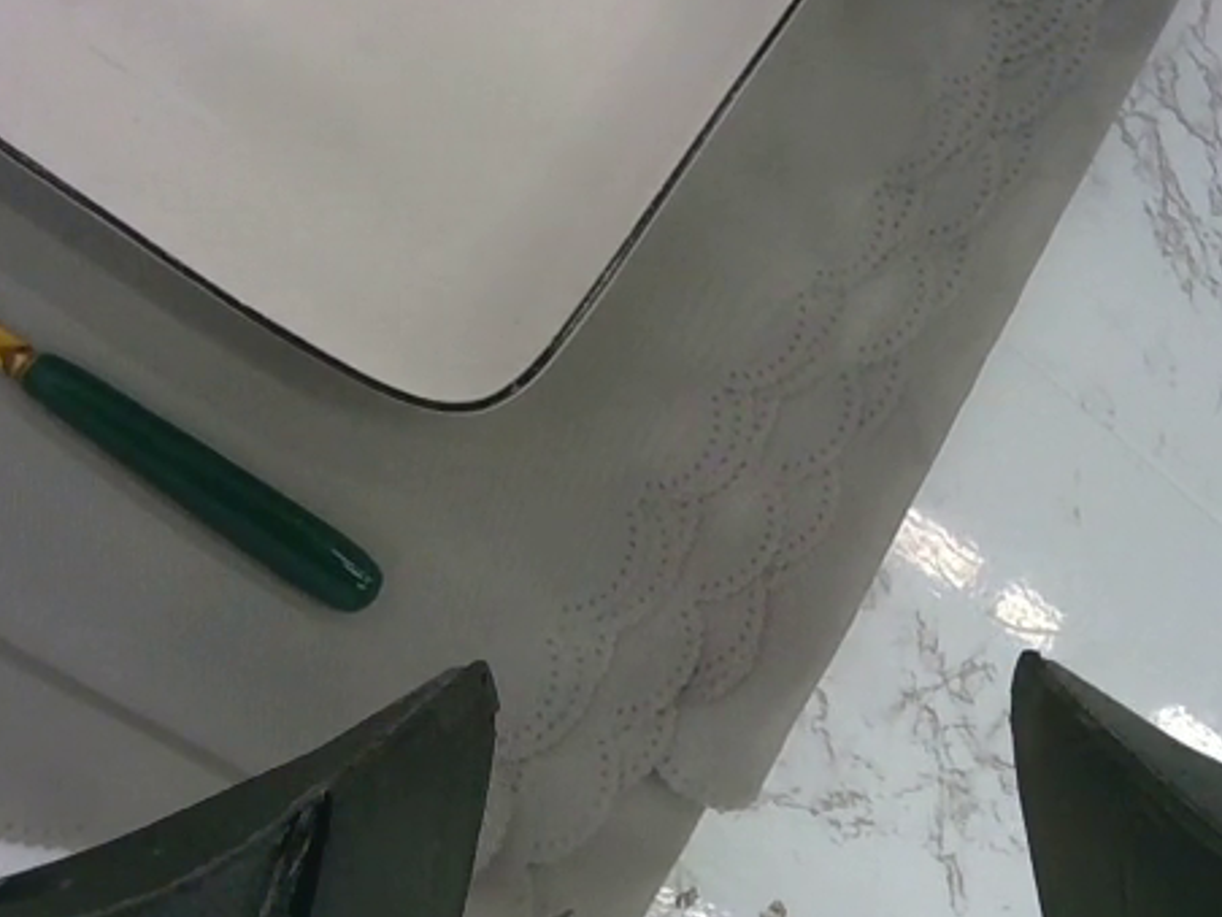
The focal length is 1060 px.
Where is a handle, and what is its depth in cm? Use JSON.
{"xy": [190, 472], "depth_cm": 22.4}
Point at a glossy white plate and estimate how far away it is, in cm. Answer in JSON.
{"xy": [401, 120], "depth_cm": 22.9}
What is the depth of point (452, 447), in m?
0.25
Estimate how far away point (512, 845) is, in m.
0.25
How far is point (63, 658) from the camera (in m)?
0.22
